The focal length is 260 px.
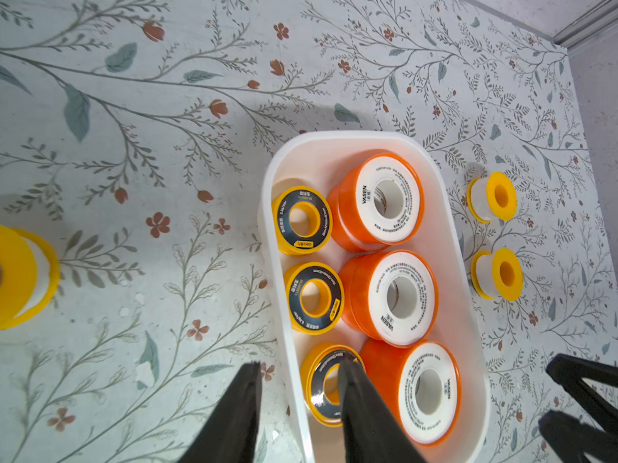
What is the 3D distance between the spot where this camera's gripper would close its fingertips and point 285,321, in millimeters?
68

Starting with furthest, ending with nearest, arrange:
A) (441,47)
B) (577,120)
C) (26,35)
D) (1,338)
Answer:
(577,120) > (441,47) > (26,35) > (1,338)

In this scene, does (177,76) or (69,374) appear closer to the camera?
(69,374)

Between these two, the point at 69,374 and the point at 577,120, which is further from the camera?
the point at 577,120

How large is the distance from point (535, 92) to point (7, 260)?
26.86 inches

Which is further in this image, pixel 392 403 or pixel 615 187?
pixel 615 187

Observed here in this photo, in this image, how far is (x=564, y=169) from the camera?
0.453 metres

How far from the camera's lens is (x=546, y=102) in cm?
46.1

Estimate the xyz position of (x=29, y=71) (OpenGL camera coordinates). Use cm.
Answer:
(-19.2, 10.4, -17.6)

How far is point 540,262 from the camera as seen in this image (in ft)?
1.275

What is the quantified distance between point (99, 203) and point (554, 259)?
1.885 feet

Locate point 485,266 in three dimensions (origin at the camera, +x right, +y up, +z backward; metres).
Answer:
(0.215, -0.040, -0.318)

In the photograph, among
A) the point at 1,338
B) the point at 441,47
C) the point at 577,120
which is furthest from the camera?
the point at 577,120

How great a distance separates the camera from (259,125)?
0.235 metres

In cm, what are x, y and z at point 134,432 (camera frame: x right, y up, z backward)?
(-11.7, -12.6, -17.3)

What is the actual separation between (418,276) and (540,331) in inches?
11.39

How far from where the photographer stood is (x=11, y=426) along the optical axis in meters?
0.150

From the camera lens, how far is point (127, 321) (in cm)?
18.1

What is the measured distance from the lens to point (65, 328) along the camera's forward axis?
166 mm

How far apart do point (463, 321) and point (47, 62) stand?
37.0 cm

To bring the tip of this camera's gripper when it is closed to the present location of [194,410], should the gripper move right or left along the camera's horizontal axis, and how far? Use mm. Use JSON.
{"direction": "left", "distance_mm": 82}

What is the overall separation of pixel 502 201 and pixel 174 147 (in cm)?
38.1

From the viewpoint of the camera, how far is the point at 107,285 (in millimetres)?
179

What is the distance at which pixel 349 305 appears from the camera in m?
0.223

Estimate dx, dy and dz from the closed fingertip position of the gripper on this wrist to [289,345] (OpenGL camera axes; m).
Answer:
(-0.012, -0.016, -0.064)

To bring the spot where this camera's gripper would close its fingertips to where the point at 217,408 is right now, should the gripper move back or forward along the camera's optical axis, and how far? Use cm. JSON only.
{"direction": "back", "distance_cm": 3.3}

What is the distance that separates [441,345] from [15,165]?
33.2cm
